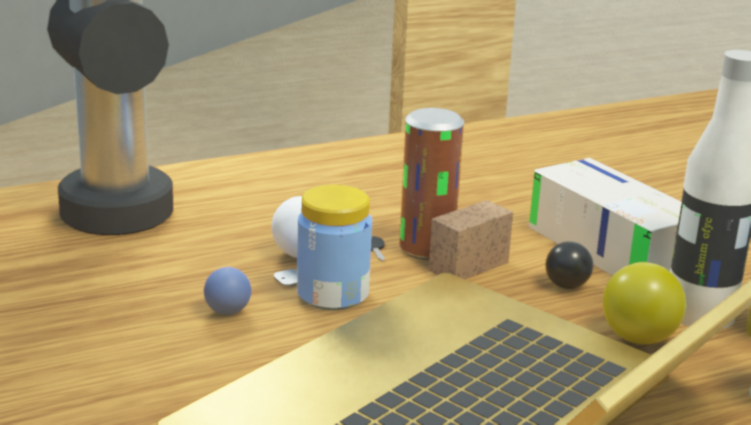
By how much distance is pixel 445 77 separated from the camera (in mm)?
2192

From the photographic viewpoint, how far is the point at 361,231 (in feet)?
3.124

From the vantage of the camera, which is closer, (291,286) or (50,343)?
(50,343)

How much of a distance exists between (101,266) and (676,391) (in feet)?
1.671

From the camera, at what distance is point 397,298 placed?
3.202ft

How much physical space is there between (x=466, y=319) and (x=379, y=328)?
0.075 metres

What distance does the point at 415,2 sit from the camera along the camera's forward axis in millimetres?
2100

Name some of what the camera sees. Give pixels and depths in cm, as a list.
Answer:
- ball [569, 265]: 100.6 cm

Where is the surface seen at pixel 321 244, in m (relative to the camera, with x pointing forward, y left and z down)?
(0.948, 0.045, 0.027)

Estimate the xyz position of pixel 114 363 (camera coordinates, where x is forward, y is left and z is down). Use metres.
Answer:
(0.887, 0.201, 0.117)

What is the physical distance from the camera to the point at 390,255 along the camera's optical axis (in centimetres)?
108.0

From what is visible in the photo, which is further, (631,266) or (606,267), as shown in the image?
(606,267)

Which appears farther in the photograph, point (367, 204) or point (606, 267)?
point (606, 267)

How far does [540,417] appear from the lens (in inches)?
32.23

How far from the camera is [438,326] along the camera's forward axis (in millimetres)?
935

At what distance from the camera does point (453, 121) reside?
40.48 inches

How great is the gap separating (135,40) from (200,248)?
200 mm

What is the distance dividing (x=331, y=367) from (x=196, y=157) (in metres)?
2.678
